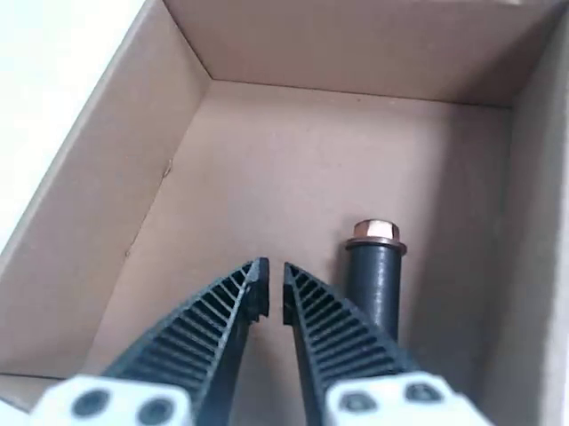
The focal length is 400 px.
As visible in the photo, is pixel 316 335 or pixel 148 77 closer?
pixel 316 335

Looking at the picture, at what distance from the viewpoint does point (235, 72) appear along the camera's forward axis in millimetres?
216

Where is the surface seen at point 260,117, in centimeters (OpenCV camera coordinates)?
(-1.7, -5.0, 21.1)

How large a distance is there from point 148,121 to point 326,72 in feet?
0.290

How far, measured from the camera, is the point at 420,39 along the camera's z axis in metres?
0.164

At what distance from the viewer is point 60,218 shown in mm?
151

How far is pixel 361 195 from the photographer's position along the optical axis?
182 millimetres

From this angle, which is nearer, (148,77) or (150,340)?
(150,340)

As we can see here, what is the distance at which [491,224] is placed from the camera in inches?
6.52

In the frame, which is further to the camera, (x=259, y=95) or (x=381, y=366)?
(x=259, y=95)

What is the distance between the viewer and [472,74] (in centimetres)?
17.3

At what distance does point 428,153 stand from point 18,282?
6.76 inches

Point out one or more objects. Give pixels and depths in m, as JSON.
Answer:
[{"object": "cardboard box", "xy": [90, 196], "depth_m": 0.163}, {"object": "black sleeve", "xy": [378, 303], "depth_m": 0.142}, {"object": "copper-headed bolt", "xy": [375, 232], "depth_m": 0.154}]

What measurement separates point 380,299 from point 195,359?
0.074 meters

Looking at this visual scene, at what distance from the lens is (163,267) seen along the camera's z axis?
0.612ft

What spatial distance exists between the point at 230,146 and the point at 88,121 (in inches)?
2.75

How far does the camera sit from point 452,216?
0.170 metres

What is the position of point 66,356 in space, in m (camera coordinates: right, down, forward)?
(-0.093, 0.059, 0.165)
